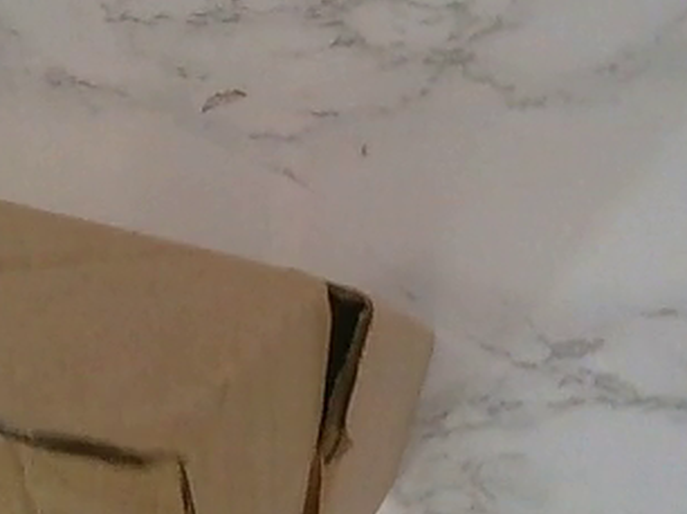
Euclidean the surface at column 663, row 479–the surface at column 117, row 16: 22.0 cm
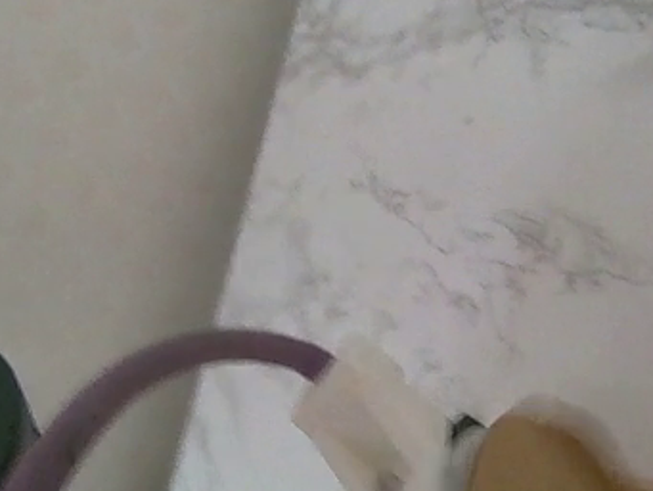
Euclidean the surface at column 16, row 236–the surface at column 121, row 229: 9.0 cm
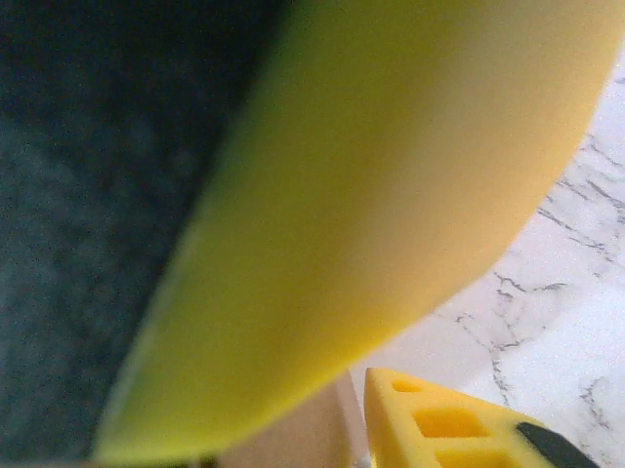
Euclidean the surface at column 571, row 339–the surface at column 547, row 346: 1.1 cm
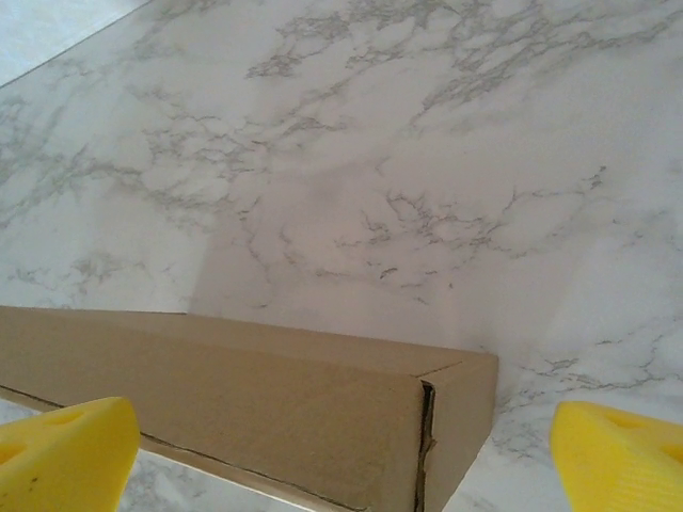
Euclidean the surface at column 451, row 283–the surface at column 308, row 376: 16.9 cm
